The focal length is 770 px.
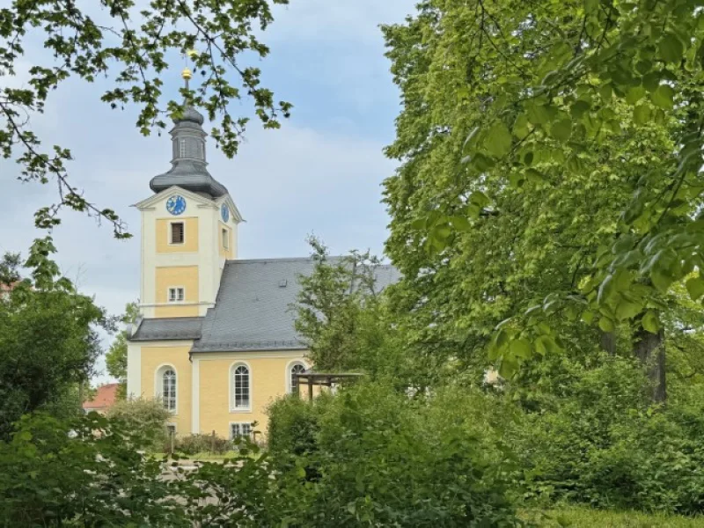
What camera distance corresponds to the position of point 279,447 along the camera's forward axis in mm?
6609

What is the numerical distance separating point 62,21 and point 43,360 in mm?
14443

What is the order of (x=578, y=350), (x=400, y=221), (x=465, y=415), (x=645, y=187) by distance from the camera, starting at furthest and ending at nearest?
(x=400, y=221) > (x=578, y=350) > (x=465, y=415) > (x=645, y=187)

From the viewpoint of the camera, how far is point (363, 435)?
5582 millimetres

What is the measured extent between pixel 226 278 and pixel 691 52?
4450 centimetres

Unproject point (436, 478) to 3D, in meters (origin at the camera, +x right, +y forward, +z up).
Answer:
(0.57, 5.24, -1.46)

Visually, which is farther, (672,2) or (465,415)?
(465,415)

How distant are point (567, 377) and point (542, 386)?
0.92 m

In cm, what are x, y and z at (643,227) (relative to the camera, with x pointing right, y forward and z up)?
(113, 296, 14)

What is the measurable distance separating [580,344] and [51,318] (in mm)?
13467

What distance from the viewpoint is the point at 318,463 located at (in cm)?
623

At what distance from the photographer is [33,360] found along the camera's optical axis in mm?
20531

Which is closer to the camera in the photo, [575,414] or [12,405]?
[575,414]

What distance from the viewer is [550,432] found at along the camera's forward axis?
1065 centimetres

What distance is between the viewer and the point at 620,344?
714 inches

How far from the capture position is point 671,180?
117 inches

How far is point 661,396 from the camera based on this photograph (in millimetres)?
14617

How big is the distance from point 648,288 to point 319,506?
3.15 m

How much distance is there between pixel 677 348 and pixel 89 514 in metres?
16.4

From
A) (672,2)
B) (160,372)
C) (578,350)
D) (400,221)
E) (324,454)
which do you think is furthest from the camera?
(160,372)

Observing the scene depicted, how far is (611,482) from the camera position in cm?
982

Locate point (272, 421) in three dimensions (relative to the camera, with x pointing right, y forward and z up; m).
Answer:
(-1.91, 18.38, -3.76)

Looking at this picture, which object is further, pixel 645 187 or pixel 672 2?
pixel 645 187
